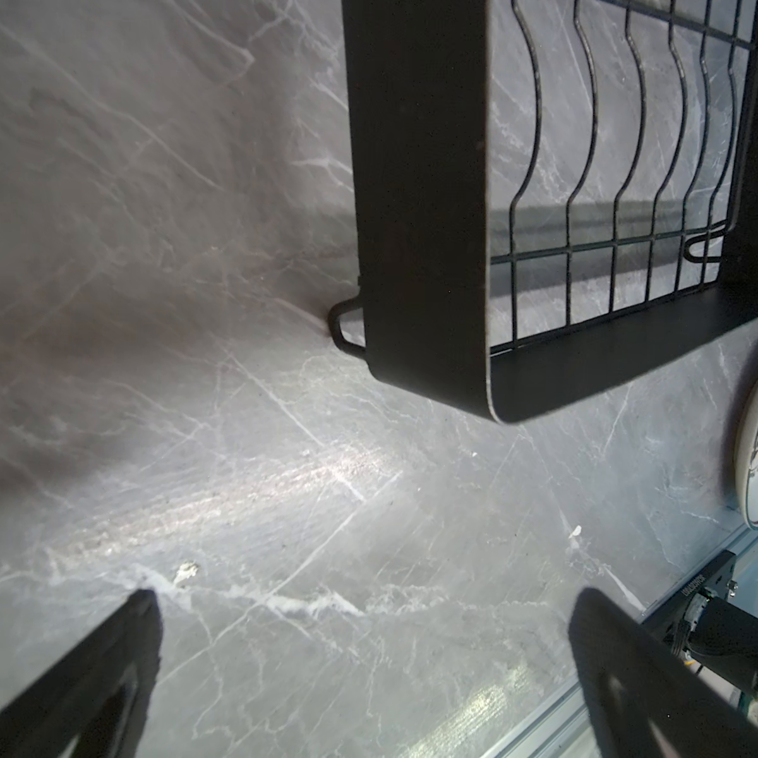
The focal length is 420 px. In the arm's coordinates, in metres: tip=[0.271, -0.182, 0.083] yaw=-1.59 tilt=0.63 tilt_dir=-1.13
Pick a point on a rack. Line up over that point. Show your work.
Rack: at (685, 238)
Going straight down, the gripper lands at: (264, 487)
Offset right in the image: about 0.297 m
Offset up in the image: about 0.094 m
Image right, in the arm's axes = (cos(yaw), sin(yaw)) = (cos(-1.59), sin(-1.59)) = (-0.019, -1.000)
Image up, in the arm's axes = (-sin(yaw), cos(yaw)) = (1.000, -0.019)
Move = offset right * image right + offset up * image up = 0.297 * (-0.019, -1.000) + 0.094 * (1.000, -0.019) = (0.088, -0.299) m
Target = tip + move = (0.271, -0.182) + (0.088, -0.299) = (0.359, -0.481) m
Distance to move = sqrt(0.088^2 + (-0.299)^2) = 0.312 m
Lined up before moving (within 0.02 m)? 0.312 >= 0.02, so no
